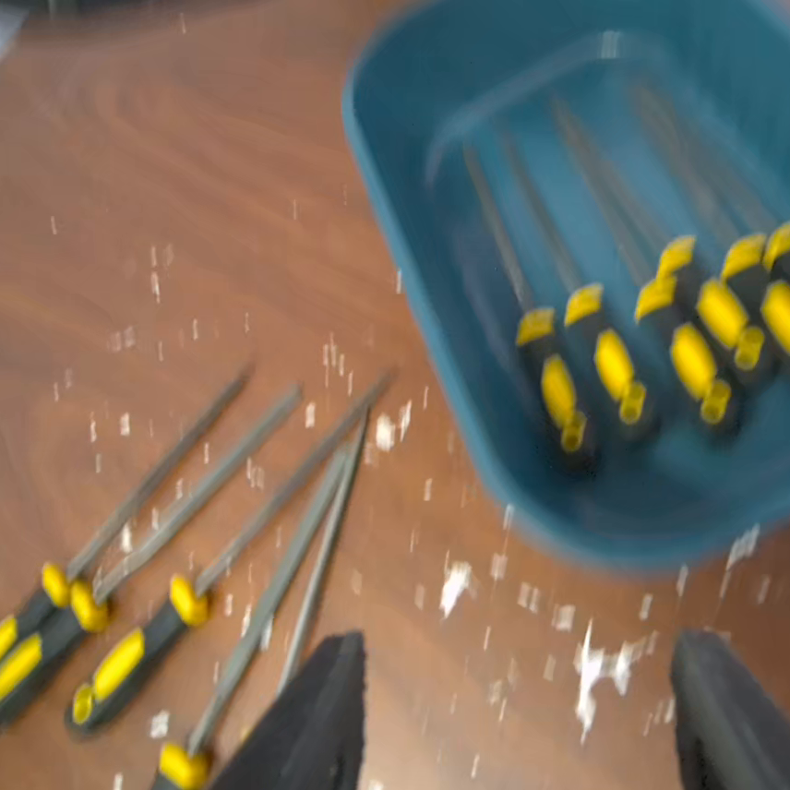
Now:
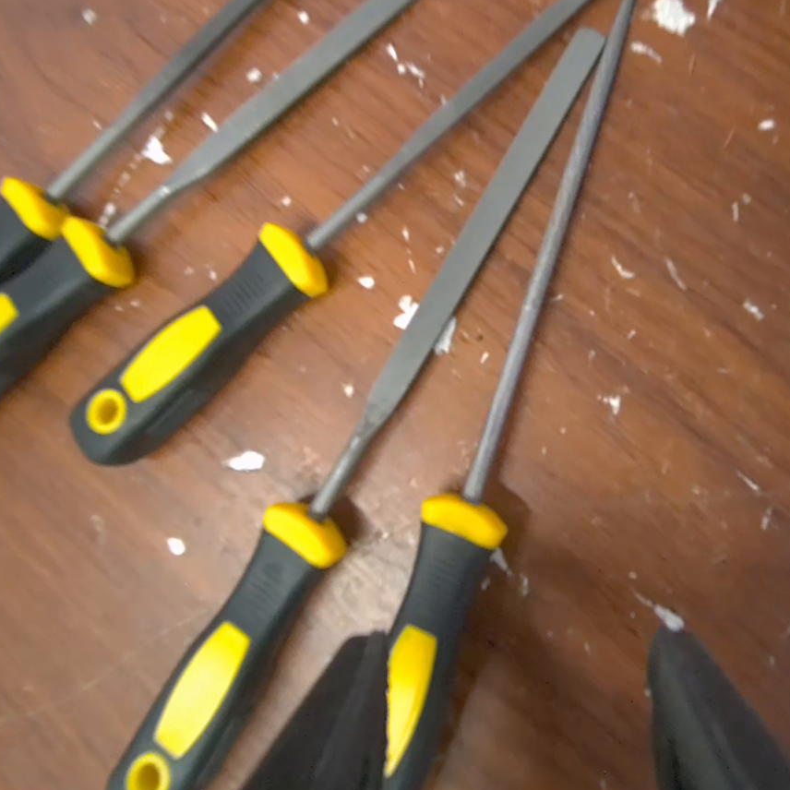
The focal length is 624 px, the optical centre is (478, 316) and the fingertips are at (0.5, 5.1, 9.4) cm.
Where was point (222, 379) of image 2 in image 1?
[148, 679]
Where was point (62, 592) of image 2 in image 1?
out of view
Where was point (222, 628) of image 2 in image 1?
out of view
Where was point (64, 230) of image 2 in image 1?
[71, 595]
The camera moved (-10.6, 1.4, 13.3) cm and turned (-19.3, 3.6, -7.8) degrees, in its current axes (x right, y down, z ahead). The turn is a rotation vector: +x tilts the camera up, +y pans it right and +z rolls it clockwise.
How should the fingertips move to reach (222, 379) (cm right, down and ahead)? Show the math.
Same point in image 1: (148, 679)
Lens distortion: small
Corrected for the turn = (148, 679) rotated by (19.3, -3.6, 7.8) degrees = (107, 400)
Parallax in x = 107 - 222 = -115 px
Pixels from centre = 107 - 478 = -371 px
Depth = (focal length * move right - pixels from centre * move ahead) / parallax = (624 * (-10.6) - (-371) * 13.3) / (-115) = (-6614.4 - (-4934.3)) / (-115) = -1680.1 / (-115) = 14.6 cm
Right of the camera = (x - centre x) * depth / focal length = (222 - 478) * 14.6 / 624 = -6.0 cm
Down from the camera = (y - centre y) * depth / focal length = (379 - 316) * 14.6 / 624 = 1.5 cm
Offset = (right, down, depth) - fingertips = (-6.0, 1.5, 14.6) - (0.5, 5.1, 9.4) = (-6.5, -3.6, 5.2) cm
Between the fingers? no
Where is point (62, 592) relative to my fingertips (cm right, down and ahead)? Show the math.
Same point in image 1: out of view, so can't triangulate
Depth by eye: about 14.3 cm
Right of the camera: about -9.6 cm
Down from the camera: about 5.9 cm
Offset = (right, down, depth) - fingertips = (-9.6, 5.9, 14.3) - (0.5, 5.1, 9.4) = (-10.1, 0.8, 4.9) cm
Between the fingers? no
